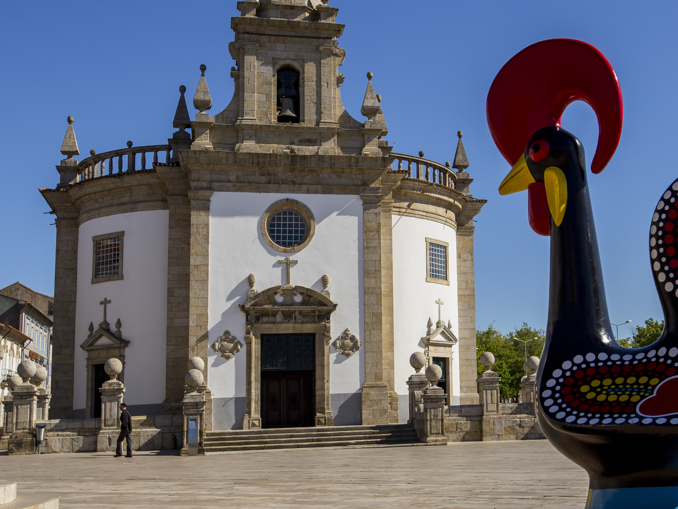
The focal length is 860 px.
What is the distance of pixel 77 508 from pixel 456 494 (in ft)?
17.3

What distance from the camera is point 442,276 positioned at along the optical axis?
32.4 meters

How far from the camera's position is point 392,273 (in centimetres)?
3012

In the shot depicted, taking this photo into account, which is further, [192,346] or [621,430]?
[192,346]

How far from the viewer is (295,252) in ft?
96.3

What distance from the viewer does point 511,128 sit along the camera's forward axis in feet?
17.8

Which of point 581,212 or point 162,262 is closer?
point 581,212

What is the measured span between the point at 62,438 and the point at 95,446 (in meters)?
1.01

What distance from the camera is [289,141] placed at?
30.0 meters

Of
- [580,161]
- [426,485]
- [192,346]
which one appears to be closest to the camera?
[580,161]

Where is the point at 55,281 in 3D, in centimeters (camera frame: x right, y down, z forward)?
(-1047, 99, 3231)

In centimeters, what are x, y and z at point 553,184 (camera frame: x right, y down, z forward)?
(128, -41, 506)

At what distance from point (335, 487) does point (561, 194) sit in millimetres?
10072

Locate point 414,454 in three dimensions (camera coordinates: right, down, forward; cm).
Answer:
(193, 513, 2189)

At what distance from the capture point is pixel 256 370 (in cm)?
2832

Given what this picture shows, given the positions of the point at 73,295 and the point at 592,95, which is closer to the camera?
the point at 592,95

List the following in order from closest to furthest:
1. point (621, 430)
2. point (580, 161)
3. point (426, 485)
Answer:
point (621, 430) < point (580, 161) < point (426, 485)

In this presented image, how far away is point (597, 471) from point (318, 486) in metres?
10.3

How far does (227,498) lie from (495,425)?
1556 centimetres

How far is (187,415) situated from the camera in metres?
24.9

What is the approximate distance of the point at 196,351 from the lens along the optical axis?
92.8 ft

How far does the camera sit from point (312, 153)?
97.3 ft

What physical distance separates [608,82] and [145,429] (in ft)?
76.0
